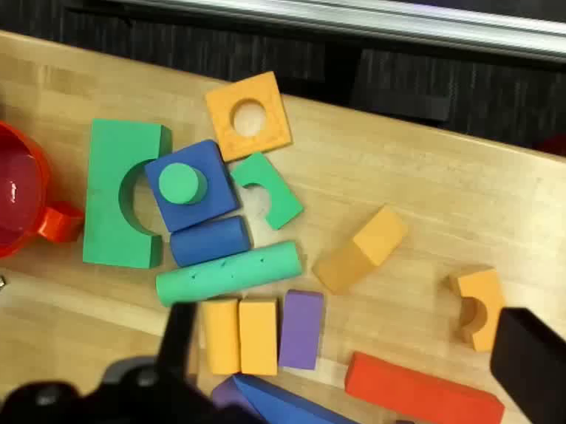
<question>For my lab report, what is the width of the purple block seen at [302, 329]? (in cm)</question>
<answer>approximately 3.3 cm</answer>
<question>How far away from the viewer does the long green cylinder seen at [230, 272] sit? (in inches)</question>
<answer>approximately 17.4 in</answer>
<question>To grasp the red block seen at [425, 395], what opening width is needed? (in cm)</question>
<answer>approximately 3.7 cm</answer>
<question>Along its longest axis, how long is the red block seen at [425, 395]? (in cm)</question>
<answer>approximately 12.3 cm</answer>
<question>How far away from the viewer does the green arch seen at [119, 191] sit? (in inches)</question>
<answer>approximately 17.8 in</answer>
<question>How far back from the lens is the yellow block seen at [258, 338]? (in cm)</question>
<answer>approximately 43.8 cm</answer>
